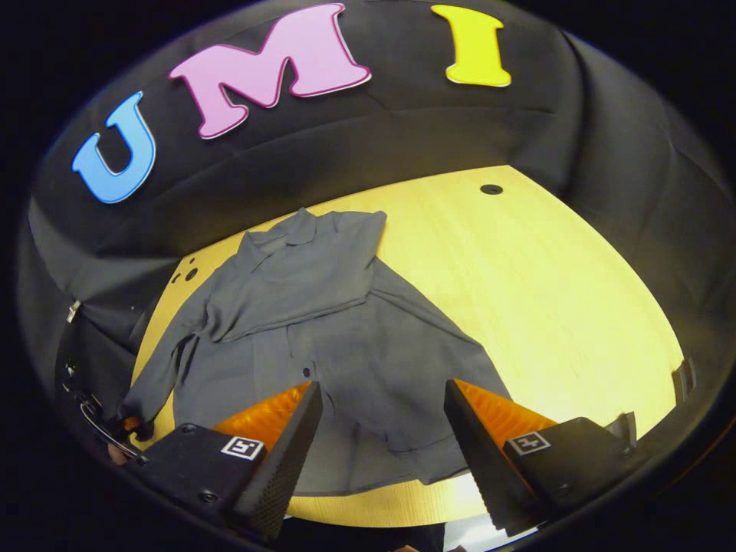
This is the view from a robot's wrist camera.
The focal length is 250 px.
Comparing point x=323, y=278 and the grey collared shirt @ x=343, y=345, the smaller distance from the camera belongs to the grey collared shirt @ x=343, y=345.
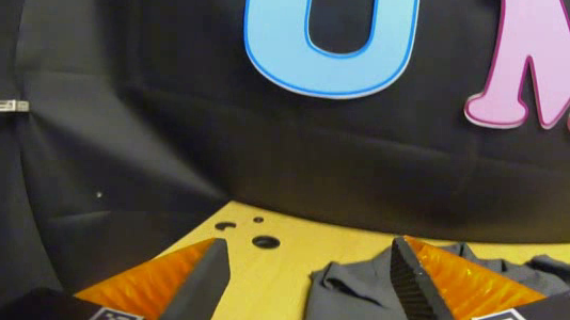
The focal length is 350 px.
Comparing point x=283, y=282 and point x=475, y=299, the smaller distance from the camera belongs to point x=475, y=299.
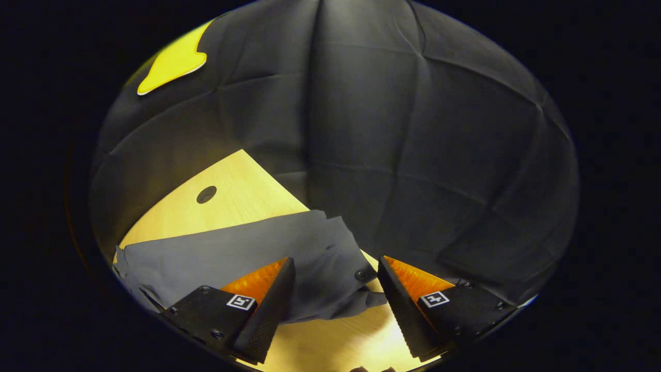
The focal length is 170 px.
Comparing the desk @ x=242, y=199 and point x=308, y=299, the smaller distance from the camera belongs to point x=308, y=299.
